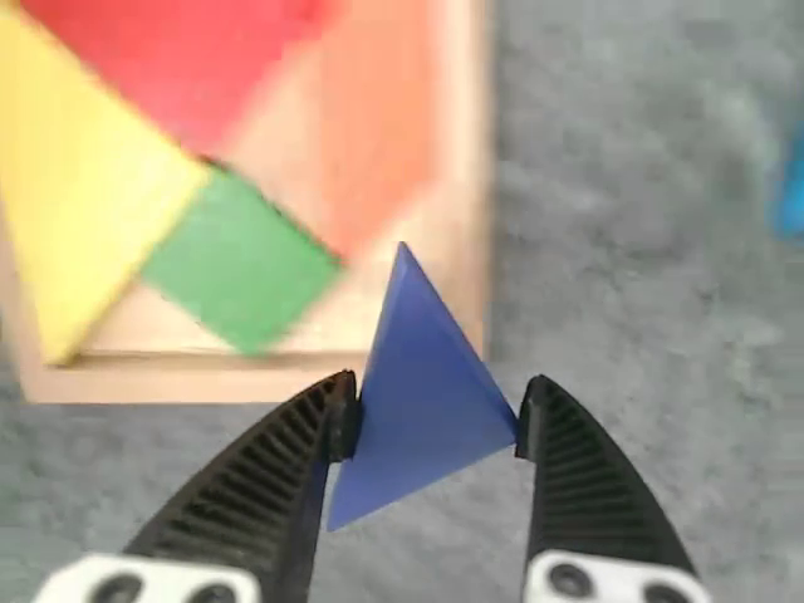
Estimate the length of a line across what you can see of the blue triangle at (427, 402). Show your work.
True span ≈ 3.1 cm
Endpoints: (363, 385), (513, 425)
Apparent span = √((513 - 363)² + (425 - 385)²) = 155 px
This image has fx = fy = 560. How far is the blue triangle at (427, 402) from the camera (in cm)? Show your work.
Distance = focal length · true span / apparent span = 560 · 3.1 / 155 = 11.2 cm
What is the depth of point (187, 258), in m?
0.136
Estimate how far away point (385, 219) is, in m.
0.133
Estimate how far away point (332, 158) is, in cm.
12.8
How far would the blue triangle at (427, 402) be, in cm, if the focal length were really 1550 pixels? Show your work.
Distance = focal length · true span / apparent span = 1550 · 3.1 / 155 = 31.0 cm
